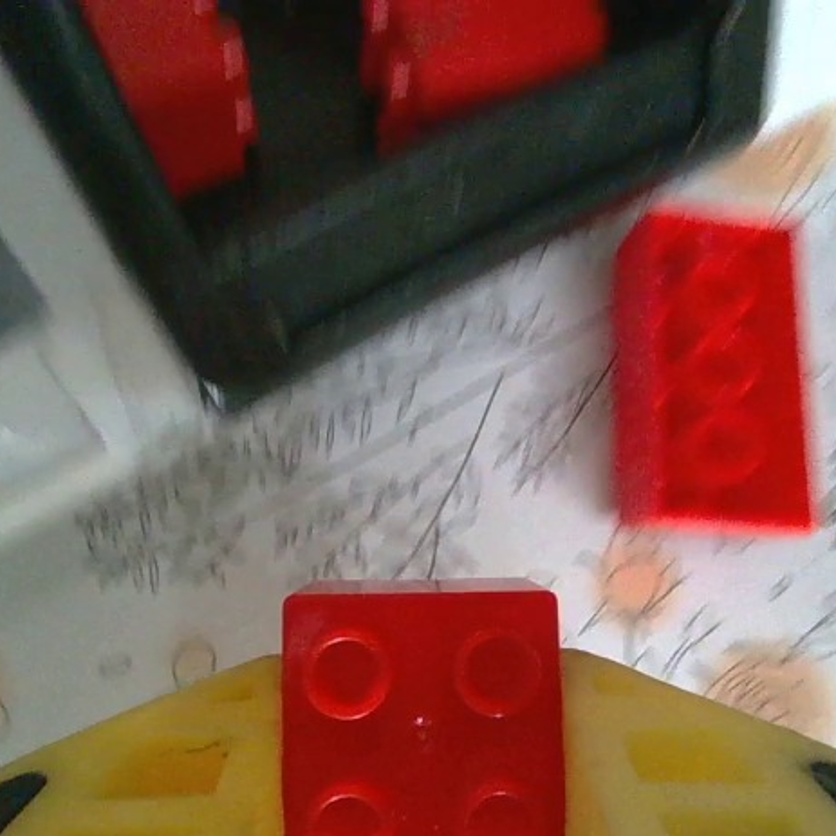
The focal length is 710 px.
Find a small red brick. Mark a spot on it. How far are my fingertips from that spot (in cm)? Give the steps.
Where the fingertips would meet: at (425, 691), depth ≈ 9.4 cm
Small red brick: at (421, 678), depth ≈ 7.6 cm
Ahead = object depth − fingertip depth = 7.6 − 9.4 = -1.8 cm
Right of the fingertips ≈ -0.1 cm
Down from the fingertips ≈ -0.8 cm
Straight-line distance = √(ahead² + right² + down²) = √((-1.8)² + (-0.1)² + (-0.8)²) = 2.0 cm
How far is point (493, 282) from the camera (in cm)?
15.8
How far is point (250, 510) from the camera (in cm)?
14.2
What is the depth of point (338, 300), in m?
0.116
